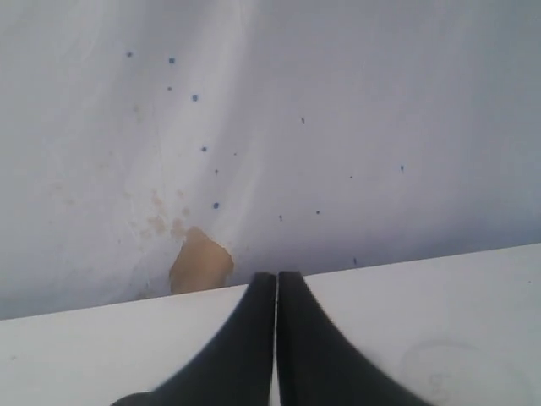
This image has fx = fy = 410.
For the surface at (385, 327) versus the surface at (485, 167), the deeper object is the surface at (485, 167).
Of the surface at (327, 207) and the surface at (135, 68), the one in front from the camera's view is the surface at (135, 68).
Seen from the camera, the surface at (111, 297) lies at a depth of 74.5 cm.
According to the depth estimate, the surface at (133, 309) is 68.0 cm from the camera.
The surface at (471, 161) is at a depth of 74.5 cm.
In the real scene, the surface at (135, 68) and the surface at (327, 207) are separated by 38.7 cm, point to point.
